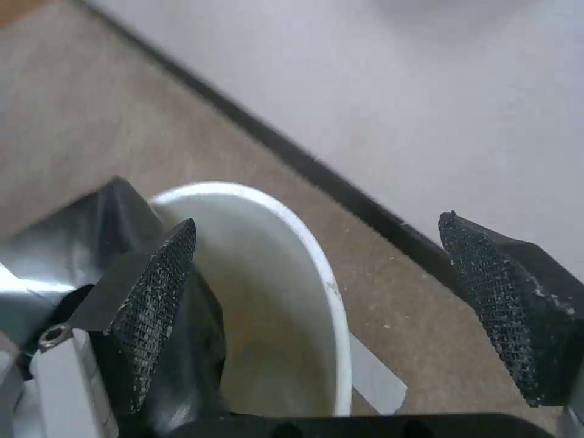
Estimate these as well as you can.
Depth of the point at (x=379, y=406) from the viewer?
Answer:
0.408 m
Does the point at (x=583, y=325) appear closer to the camera than the point at (x=463, y=314) in this picture? Write 1 for yes and 0 for no.
Answer:
1
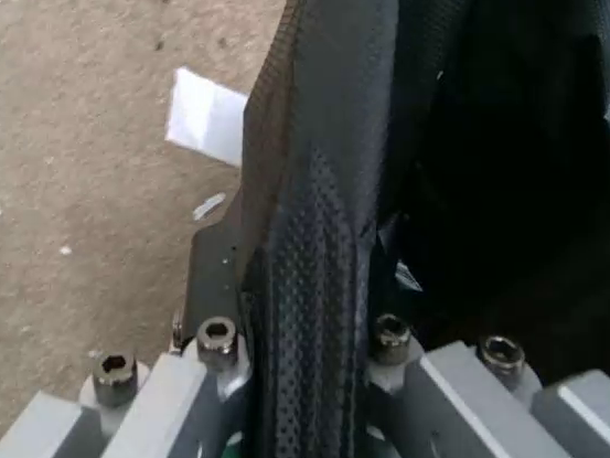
Depth of the point at (x=28, y=106) from the viewer?
Answer:
0.358 m
Does the point at (x=70, y=55) appear closer to the camera than the point at (x=218, y=45) in this picture? Write 1 for yes and 0 for no.
Answer:
1
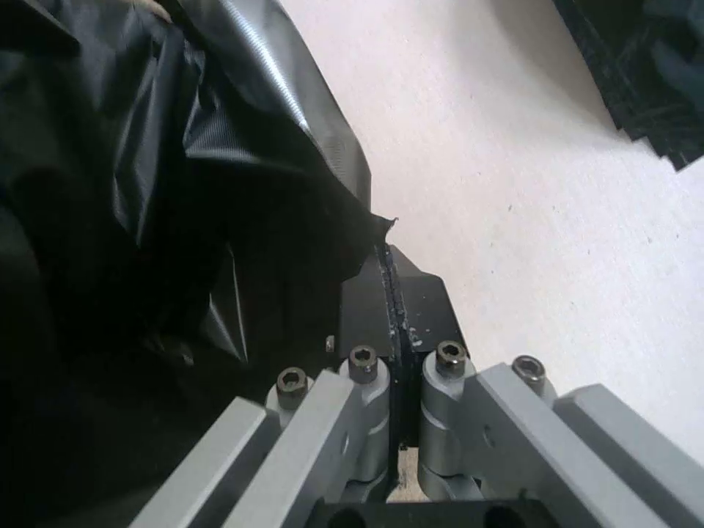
Depth of the point at (x=414, y=252) from the viewer?
Answer:
0.515 m
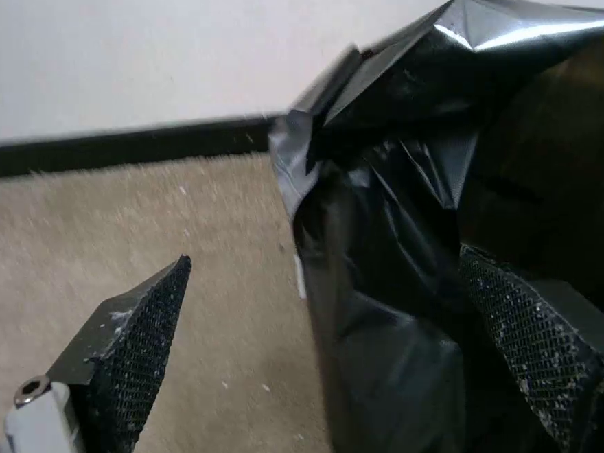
Depth of the point at (x=140, y=15) from the viewer?
Answer:
0.405 m
